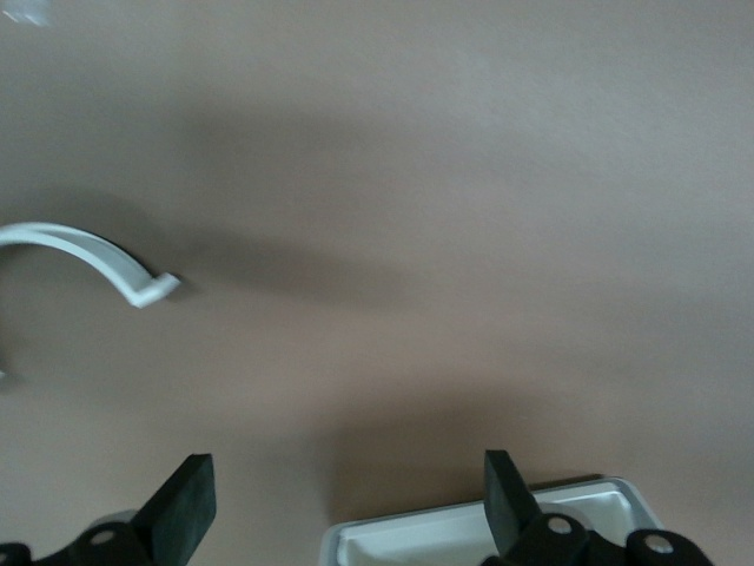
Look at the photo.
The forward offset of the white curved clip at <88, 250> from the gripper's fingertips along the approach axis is 15 cm.
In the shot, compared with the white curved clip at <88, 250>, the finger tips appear lower.
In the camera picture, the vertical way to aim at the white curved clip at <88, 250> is up.
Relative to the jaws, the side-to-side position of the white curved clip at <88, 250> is 19 cm to the left.
